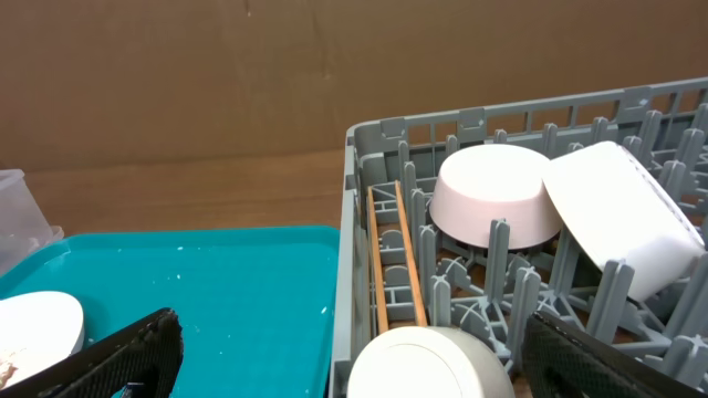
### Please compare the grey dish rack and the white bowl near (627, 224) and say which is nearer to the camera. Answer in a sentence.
It looks like the white bowl is nearer.

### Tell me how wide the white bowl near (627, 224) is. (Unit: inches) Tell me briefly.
2.5 inches wide.

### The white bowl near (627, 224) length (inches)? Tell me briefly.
4.0 inches.

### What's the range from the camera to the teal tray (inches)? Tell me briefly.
Estimated at 14.5 inches.

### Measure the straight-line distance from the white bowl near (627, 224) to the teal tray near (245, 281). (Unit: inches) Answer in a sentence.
They're about 12.8 inches apart.

